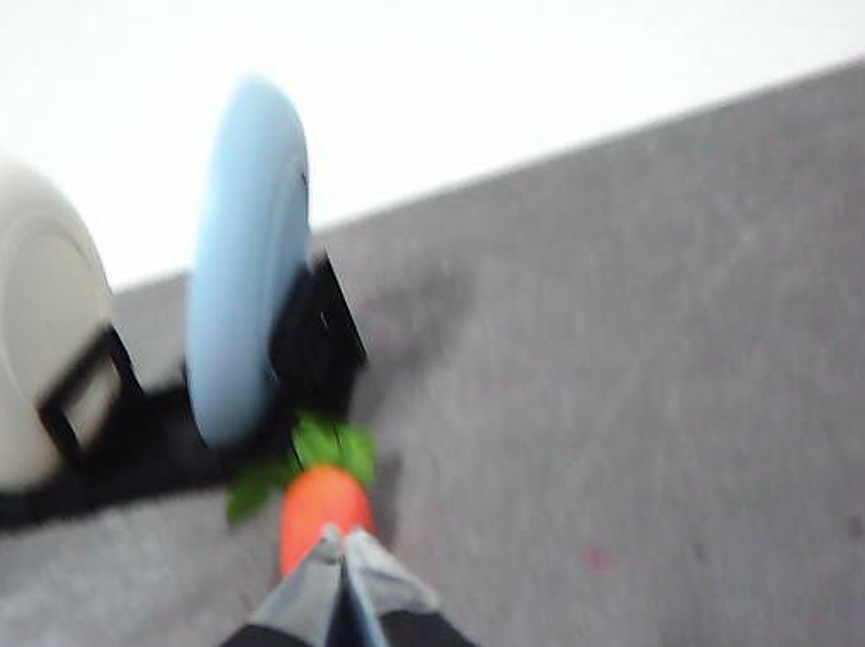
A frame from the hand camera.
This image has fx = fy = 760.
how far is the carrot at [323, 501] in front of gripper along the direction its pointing 18.0 cm along the approach axis.
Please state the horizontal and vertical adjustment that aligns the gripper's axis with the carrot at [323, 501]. Shift 0.9 cm left and 8.8 cm down.
